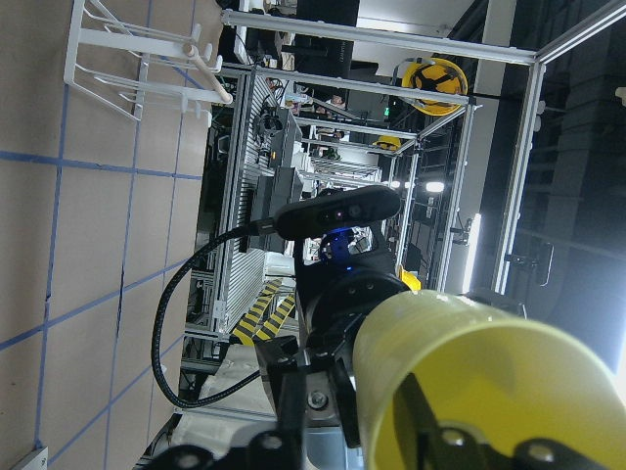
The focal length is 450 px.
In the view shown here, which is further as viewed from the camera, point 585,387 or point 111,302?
point 111,302

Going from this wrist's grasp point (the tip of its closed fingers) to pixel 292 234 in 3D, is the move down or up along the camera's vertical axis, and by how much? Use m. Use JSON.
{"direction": "up", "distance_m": 0.059}

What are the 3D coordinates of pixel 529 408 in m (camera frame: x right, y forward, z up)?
(0.080, 0.170, -0.065)

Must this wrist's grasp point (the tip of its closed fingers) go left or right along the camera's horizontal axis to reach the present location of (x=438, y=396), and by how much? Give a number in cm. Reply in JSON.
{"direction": "right", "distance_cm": 4.1}

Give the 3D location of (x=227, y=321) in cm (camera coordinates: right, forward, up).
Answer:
(-39.4, 202.4, -37.8)

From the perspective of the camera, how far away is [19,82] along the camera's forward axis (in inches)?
21.07

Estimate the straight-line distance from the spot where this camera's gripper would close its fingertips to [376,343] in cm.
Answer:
2.3

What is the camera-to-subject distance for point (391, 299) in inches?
8.17

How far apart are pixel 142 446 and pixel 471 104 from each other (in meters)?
1.689

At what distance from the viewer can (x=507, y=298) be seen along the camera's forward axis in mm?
249

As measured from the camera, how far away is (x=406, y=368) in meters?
0.135

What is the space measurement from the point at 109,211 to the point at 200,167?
52.2cm

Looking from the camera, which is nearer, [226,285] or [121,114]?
[121,114]

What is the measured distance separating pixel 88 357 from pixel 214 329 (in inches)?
46.33

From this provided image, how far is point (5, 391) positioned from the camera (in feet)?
1.944

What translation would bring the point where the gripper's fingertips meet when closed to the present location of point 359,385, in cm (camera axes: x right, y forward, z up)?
(0.4, 0.7, 0.3)

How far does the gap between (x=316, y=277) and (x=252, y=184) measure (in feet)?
6.061

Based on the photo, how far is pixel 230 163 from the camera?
6.149 ft

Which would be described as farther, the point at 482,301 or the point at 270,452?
the point at 482,301

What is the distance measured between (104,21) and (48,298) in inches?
16.59

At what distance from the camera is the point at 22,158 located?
56.1cm

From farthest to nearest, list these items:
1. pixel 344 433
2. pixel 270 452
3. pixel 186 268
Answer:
pixel 186 268, pixel 344 433, pixel 270 452

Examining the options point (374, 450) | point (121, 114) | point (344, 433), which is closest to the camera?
point (374, 450)

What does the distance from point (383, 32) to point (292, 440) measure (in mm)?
1320

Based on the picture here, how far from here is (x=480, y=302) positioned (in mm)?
246

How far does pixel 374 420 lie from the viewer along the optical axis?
0.139 m

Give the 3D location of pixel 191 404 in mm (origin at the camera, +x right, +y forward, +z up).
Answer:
(-100, 366, -136)
